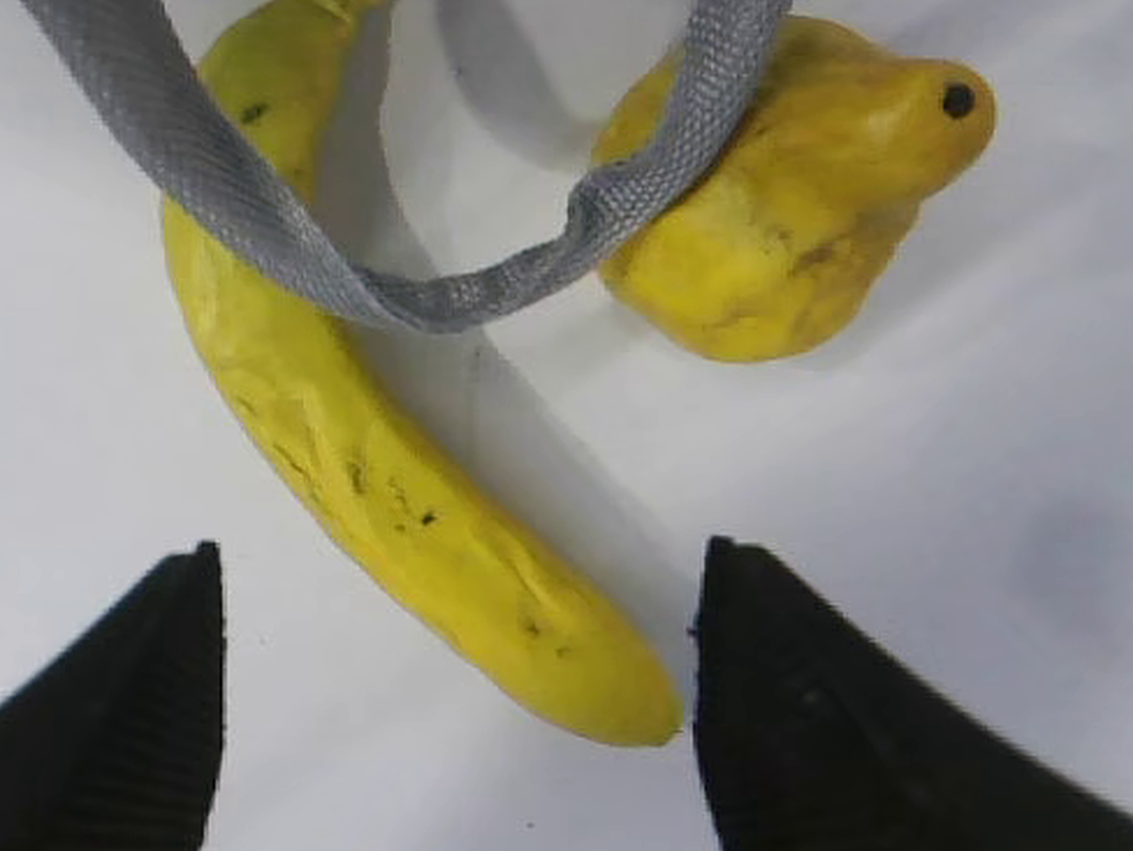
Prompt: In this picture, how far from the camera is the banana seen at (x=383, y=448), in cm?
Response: 23.7cm

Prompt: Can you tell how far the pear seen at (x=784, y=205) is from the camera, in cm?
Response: 21.9cm

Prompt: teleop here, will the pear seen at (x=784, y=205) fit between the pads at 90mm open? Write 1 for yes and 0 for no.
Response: 1

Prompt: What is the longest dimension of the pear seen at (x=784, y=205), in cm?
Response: 7.1cm

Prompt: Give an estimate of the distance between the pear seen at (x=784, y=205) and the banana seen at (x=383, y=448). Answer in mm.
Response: 94mm

